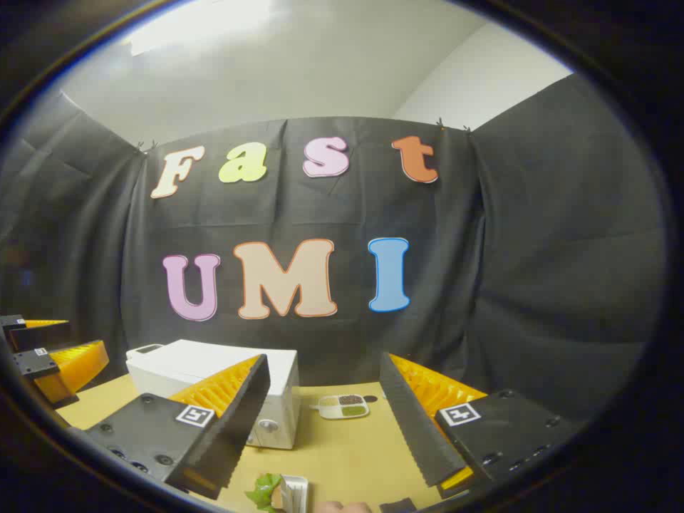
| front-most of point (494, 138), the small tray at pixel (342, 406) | small tray at pixel (342, 406) |
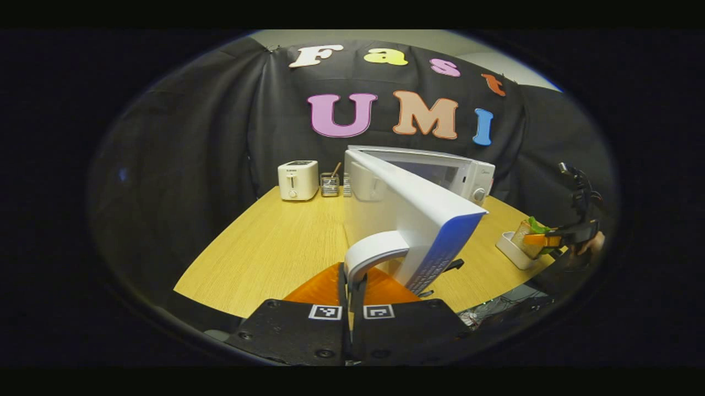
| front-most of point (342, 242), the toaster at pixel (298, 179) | point (342, 242) |
